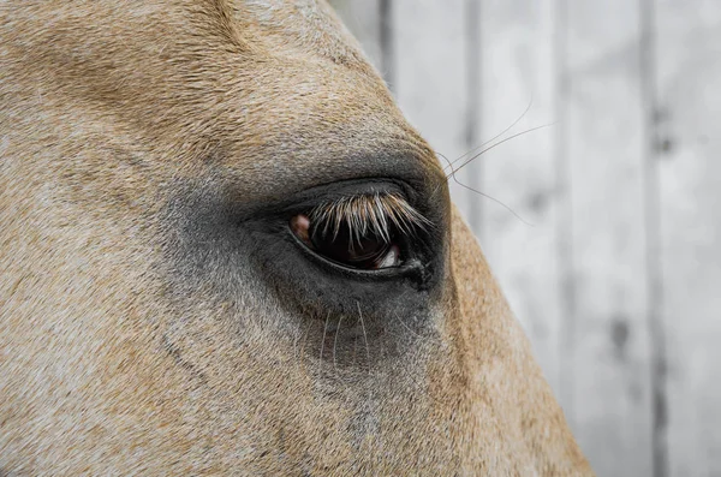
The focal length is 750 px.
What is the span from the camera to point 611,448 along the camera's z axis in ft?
8.19

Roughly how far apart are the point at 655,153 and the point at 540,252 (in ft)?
1.68

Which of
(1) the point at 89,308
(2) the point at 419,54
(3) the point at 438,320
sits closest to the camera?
(1) the point at 89,308

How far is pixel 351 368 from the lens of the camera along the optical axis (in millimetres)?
1034

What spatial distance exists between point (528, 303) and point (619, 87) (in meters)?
0.79

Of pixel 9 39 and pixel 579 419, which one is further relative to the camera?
pixel 579 419

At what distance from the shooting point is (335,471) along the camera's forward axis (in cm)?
101

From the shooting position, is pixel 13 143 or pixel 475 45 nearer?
pixel 13 143

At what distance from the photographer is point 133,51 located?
989 mm

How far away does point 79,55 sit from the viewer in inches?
38.4

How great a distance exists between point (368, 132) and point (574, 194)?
1.67m

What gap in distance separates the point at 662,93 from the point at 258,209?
1.94m

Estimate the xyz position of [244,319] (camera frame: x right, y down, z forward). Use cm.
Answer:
(-15, 11, 98)

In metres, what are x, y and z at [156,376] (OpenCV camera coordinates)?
(-0.26, 0.17, 0.94)

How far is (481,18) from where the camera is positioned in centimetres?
243

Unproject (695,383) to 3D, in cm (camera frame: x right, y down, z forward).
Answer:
(111, 48, 247)

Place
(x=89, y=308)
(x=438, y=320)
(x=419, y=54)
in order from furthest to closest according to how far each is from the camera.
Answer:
(x=419, y=54), (x=438, y=320), (x=89, y=308)

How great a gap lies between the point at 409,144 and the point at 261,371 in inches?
14.7

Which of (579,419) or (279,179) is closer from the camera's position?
(279,179)

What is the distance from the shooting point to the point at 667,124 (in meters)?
2.50

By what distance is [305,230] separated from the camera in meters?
1.02

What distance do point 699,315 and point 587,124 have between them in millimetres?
736

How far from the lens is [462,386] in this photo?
1.13 m
